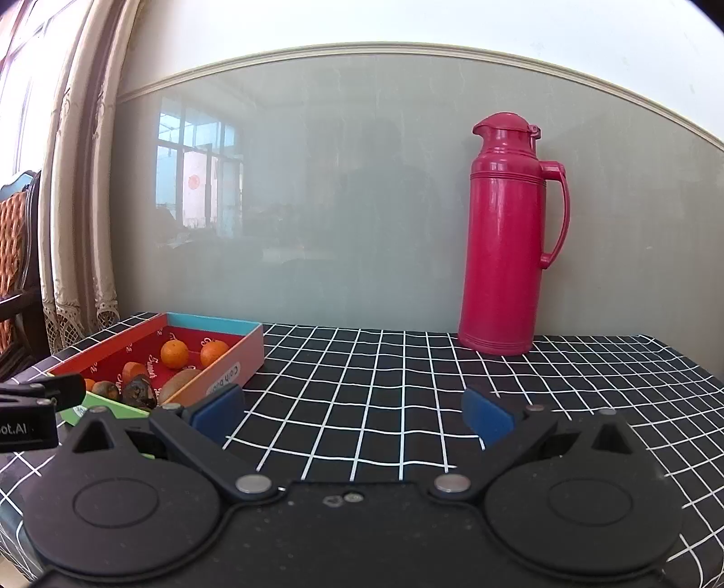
> Give the 3D distance separating the surface at (446,357) and the black-and-white checked table at pixel (385,385).
13.1 cm
> The surface at (446,357) is how far from the camera?
48.9 cm
> Could you estimate how far the black-and-white checked table at pixel (385,385) is from the camera?
40.7 cm
> How far into the scene is the surface at (274,160), counting from the camera?
58.9 cm
> If I'm looking through this camera, how far away is the tall pink thermos jug at pixel (506,235)?
46.3 cm
> Does the surface at (231,376) appear closer to the camera than the surface at (109,205) in this picture?
Yes
